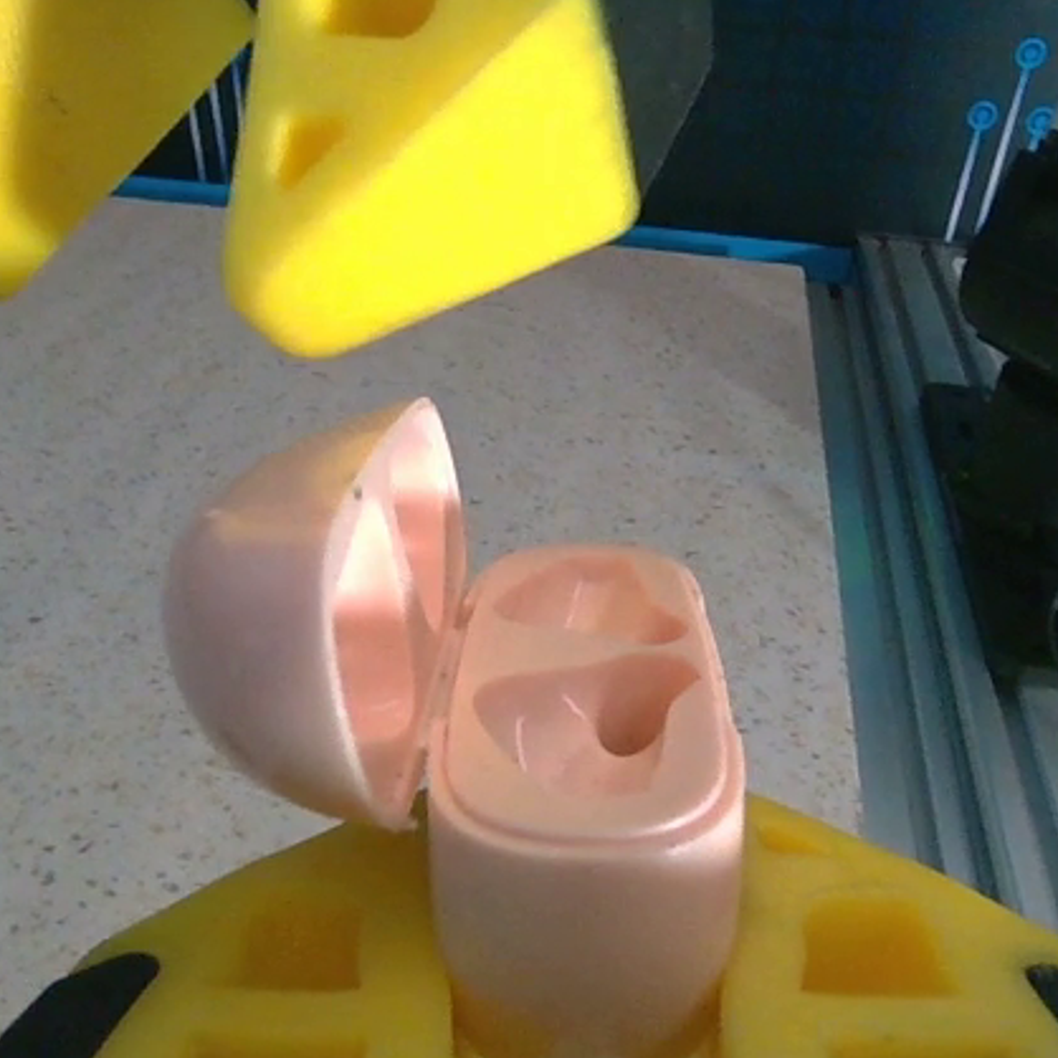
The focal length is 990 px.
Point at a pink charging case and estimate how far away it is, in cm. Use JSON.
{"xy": [588, 798], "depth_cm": 5.7}
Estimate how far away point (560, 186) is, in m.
0.09
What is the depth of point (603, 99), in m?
0.08
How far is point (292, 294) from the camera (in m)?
0.08
